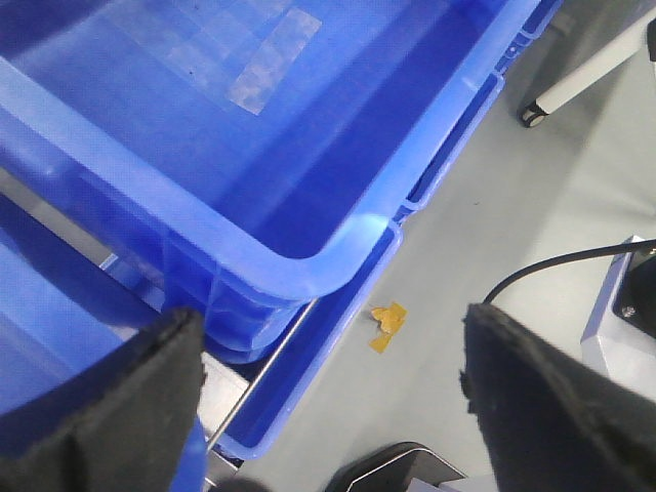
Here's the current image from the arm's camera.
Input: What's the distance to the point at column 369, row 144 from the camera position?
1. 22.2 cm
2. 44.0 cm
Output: 2.
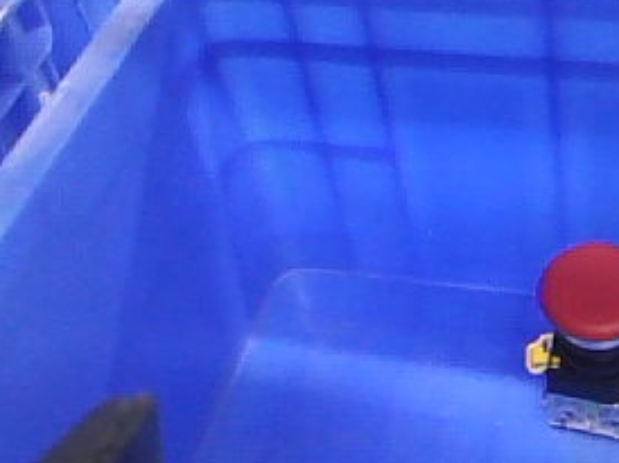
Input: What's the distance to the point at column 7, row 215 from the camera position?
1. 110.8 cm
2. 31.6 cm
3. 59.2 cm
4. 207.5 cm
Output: 2.
